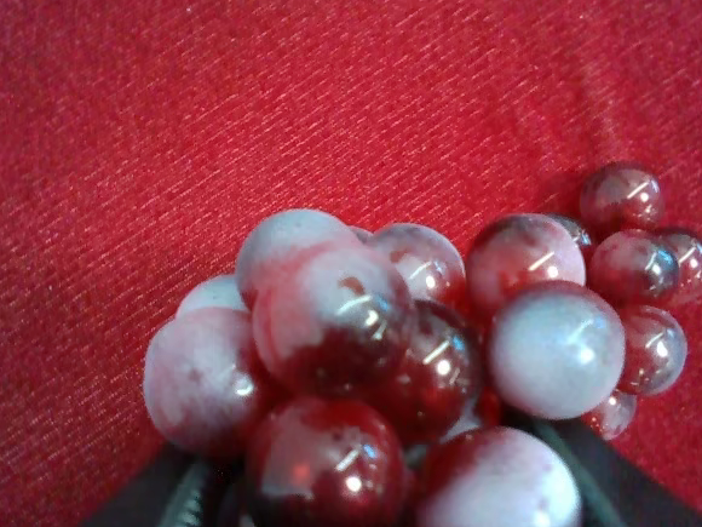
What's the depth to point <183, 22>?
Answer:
16.9 centimetres
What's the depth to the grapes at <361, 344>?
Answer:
8.4 centimetres
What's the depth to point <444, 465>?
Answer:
8.5 centimetres
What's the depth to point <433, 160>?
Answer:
17.5 centimetres
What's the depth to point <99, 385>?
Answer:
16.4 centimetres
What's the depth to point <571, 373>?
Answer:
9.0 centimetres
